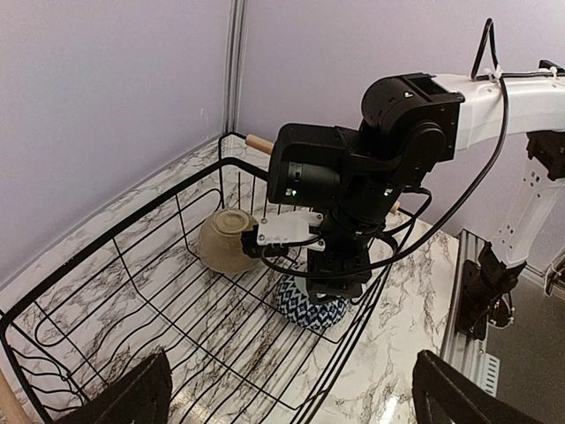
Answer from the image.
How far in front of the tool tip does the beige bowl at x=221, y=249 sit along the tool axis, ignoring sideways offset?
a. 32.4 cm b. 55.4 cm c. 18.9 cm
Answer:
a.
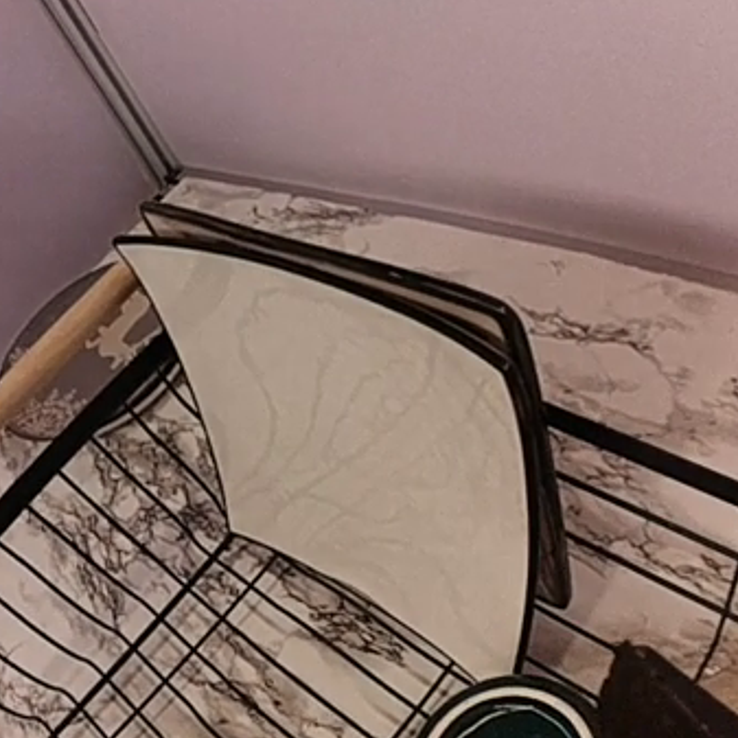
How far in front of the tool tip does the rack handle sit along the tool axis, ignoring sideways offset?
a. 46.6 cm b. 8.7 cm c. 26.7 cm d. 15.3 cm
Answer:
c.
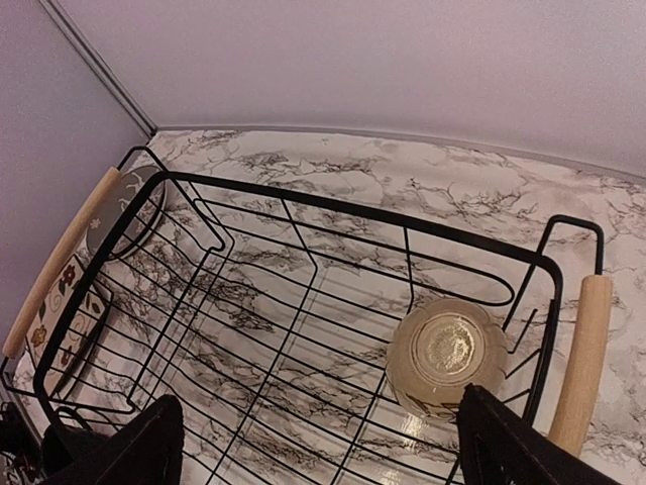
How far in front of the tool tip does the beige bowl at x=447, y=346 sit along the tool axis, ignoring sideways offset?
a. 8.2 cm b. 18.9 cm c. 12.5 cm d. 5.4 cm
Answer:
c.
